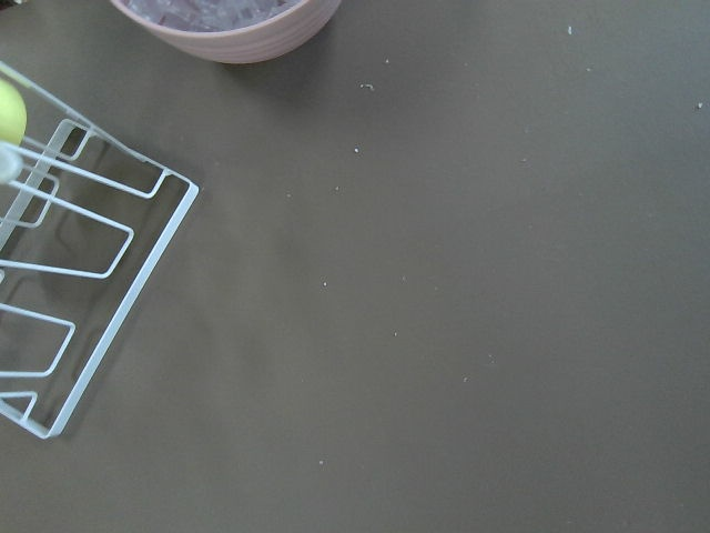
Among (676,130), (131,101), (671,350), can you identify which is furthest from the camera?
(131,101)

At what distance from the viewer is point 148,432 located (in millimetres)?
392

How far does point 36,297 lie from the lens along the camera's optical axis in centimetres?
41.7

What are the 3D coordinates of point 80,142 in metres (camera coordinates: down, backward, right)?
(-0.107, -0.435, -0.232)

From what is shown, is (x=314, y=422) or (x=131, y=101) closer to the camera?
(x=314, y=422)

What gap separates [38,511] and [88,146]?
11.50 inches

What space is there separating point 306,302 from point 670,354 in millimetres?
265

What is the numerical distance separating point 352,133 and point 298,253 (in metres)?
0.105

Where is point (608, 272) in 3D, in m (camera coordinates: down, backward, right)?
(0.002, -0.377, 0.185)

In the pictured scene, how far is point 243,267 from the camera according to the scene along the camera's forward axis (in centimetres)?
40.4

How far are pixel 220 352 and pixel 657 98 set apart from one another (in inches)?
15.25

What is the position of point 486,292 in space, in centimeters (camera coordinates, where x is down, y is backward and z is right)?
(1.7, -38.4, 9.7)

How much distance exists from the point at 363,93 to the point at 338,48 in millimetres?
46

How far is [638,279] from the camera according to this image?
0.375 metres

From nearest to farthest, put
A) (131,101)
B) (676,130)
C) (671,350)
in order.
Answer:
(671,350) < (676,130) < (131,101)

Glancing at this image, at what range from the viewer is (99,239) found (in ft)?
1.376

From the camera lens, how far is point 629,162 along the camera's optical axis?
0.388 m

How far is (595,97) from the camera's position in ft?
1.307

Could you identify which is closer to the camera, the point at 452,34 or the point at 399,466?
the point at 399,466

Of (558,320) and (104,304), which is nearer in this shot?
(558,320)

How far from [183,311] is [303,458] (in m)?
0.145

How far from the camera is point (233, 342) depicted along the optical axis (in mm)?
396

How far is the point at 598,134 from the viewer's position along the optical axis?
39.4cm
